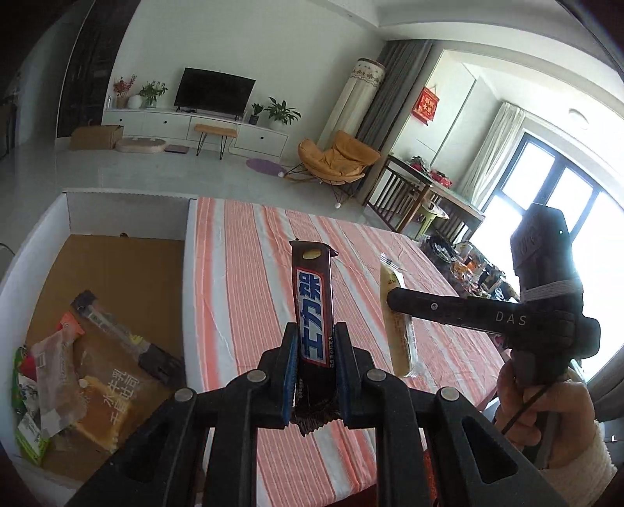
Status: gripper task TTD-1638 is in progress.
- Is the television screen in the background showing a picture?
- No, the television screen is dark.
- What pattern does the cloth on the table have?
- The cloth has pink and white stripes.
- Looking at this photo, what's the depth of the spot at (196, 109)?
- 2.045 metres
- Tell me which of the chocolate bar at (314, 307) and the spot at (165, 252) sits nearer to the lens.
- the chocolate bar at (314, 307)
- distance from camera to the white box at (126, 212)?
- 0.347 metres
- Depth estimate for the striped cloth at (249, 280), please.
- 0.445 metres
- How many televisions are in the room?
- One
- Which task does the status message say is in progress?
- The task in progress is TTD-1638.
